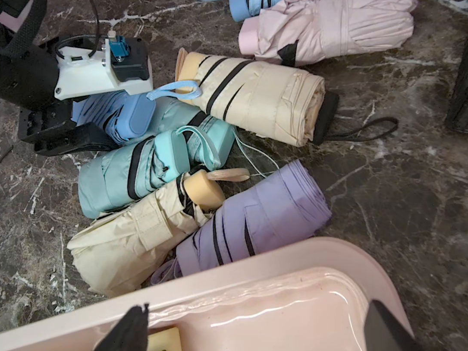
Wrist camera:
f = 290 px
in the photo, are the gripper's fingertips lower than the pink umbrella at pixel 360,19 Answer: yes
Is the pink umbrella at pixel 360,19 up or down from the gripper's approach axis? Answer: up
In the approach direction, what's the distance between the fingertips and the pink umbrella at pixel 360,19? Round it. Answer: 25 cm
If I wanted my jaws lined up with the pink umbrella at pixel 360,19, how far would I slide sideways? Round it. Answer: right by 11 cm
